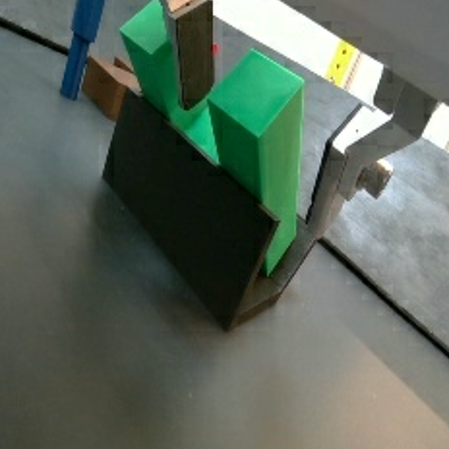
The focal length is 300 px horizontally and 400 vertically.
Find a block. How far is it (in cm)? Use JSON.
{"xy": [258, 109], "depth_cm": 12.2}
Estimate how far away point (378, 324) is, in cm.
25.9
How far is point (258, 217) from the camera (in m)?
0.137
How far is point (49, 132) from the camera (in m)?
0.209
